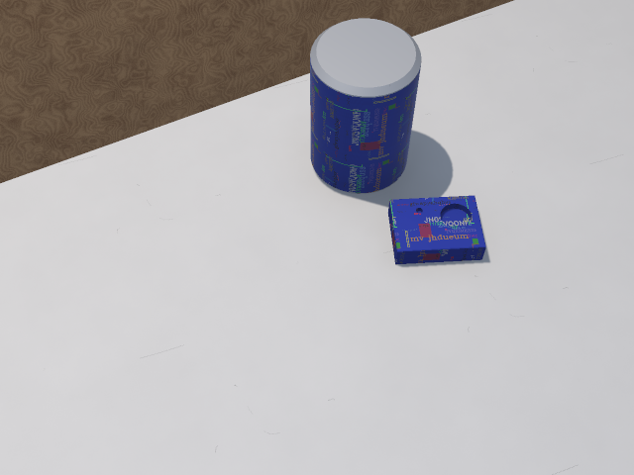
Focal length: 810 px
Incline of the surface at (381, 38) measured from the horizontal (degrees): 0
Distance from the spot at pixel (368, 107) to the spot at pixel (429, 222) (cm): 10
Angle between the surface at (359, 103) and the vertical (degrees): 0
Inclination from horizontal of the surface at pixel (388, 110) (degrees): 90
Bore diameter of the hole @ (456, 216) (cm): 2
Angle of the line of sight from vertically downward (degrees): 35
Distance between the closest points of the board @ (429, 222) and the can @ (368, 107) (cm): 2
